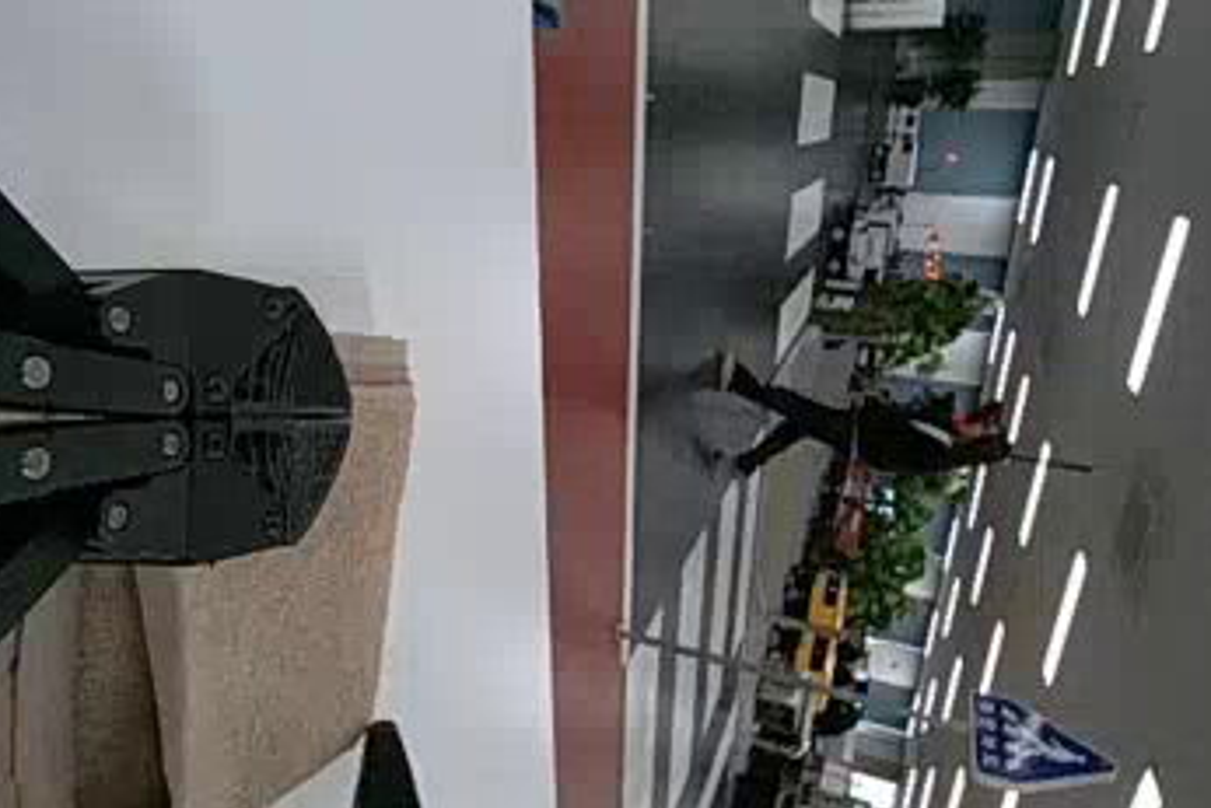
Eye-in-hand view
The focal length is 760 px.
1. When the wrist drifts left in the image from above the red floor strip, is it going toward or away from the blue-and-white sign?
away from
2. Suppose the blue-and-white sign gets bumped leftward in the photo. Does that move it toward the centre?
yes
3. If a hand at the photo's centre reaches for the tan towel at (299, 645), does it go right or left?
left
